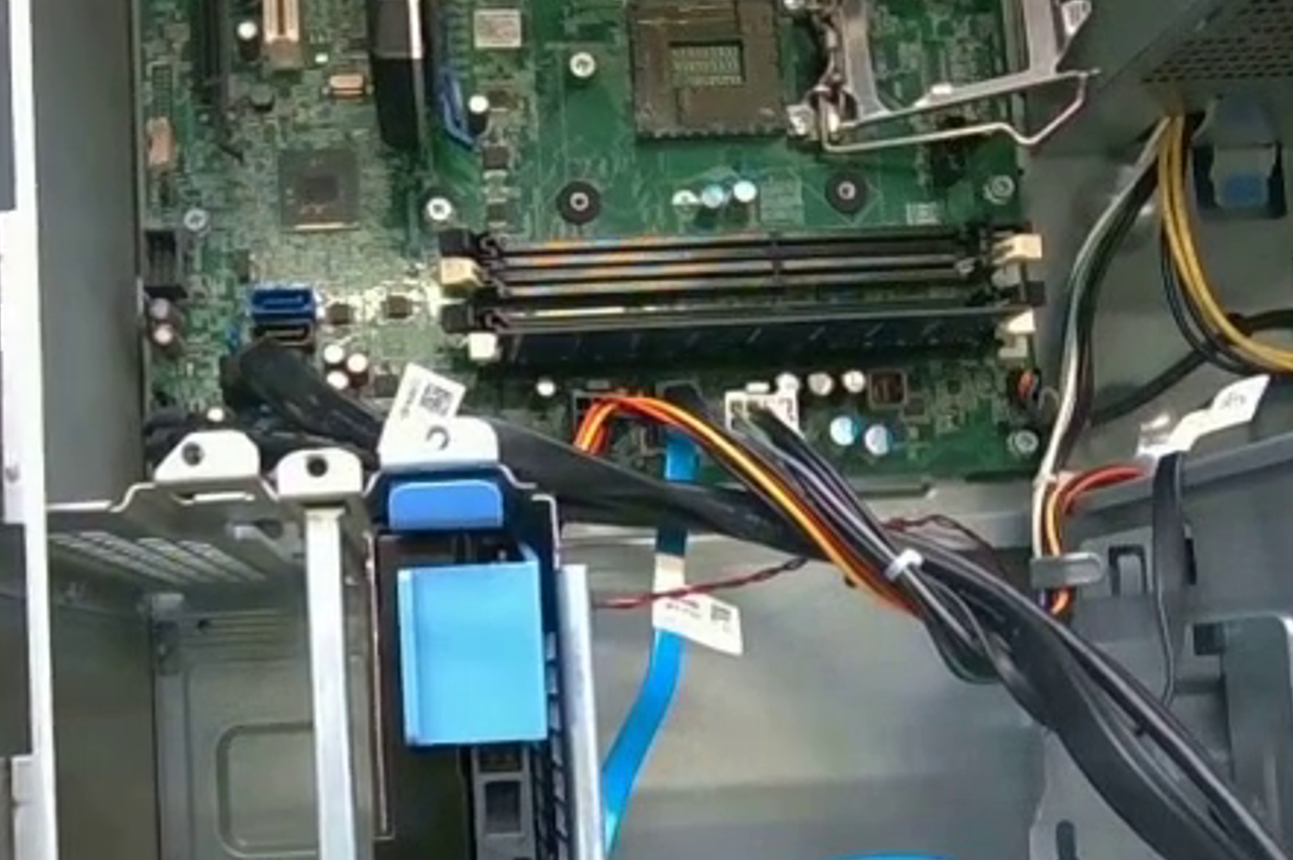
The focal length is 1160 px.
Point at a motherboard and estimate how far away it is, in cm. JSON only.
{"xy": [489, 133], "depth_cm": 32.0}
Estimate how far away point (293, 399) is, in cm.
26.0
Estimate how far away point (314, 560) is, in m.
0.174
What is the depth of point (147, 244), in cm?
30.8
